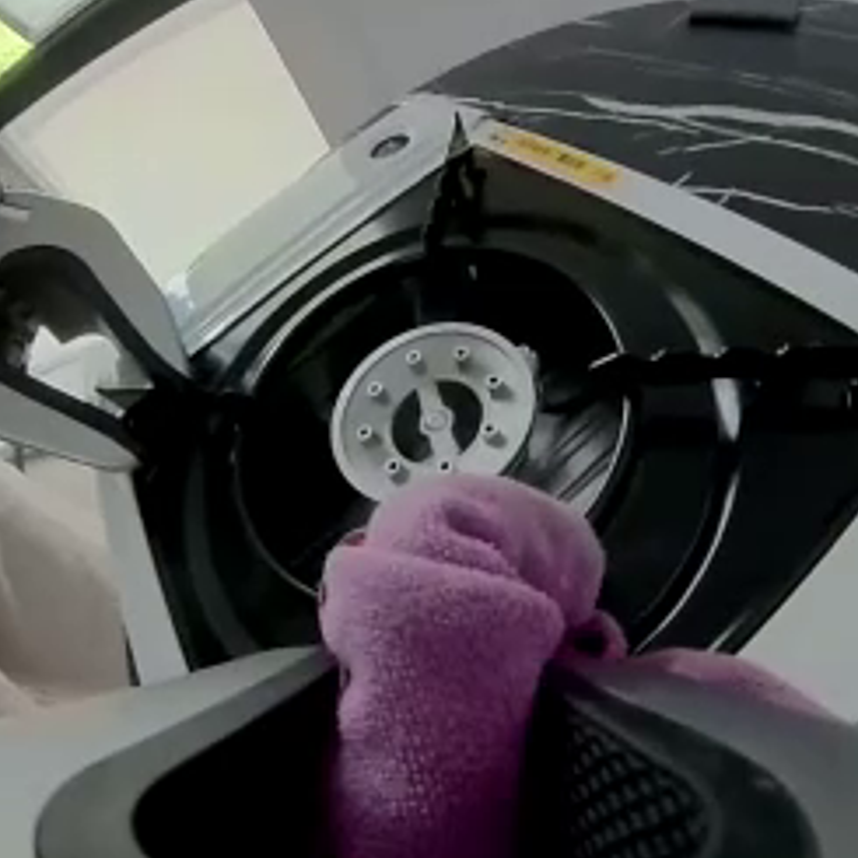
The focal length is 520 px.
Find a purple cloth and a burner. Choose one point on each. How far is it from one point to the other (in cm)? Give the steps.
Purple cloth: pixel (439, 684), depth ≈ 7.7 cm
Burner: pixel (432, 414), depth ≈ 17.4 cm
Offset across the image ≈ 3.9 cm
Depth offset = 17.4 - 7.7 = 9.7 cm
Total distance = √(offset across the image² + depth offset²) = √(3.9² + 9.7²) = 10.5 cm
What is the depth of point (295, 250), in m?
0.242
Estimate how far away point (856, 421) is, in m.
0.115
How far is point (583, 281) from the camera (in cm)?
16.3
